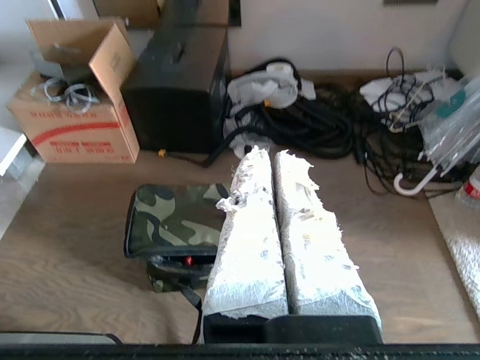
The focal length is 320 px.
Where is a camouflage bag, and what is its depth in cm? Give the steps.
Pixel: (174, 219)
Edge pixels: (176, 186), (176, 290)
Span in pixels = 290 - 186 = 104 px
Actual span ≈ 23.6 cm
Distance from the camera = focal length · actual span / span in pixels = 320 · 23.6 / 104 = 72.6 cm
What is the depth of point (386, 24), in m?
1.13
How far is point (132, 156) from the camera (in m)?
1.04
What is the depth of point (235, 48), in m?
1.21
